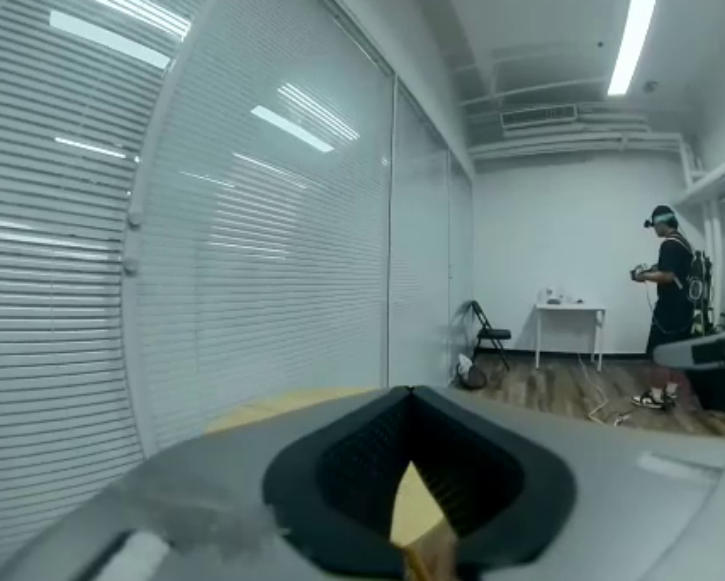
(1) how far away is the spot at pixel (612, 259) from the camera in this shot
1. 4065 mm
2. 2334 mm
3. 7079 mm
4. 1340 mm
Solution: 2
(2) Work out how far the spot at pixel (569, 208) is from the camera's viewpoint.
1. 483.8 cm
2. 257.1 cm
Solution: 2
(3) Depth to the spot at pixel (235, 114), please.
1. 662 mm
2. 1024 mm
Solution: 1
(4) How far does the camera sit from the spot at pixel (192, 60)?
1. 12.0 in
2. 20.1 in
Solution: 2
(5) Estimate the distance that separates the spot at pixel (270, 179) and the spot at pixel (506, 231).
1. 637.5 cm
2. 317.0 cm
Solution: 2
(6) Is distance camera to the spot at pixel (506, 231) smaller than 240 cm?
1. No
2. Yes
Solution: 1
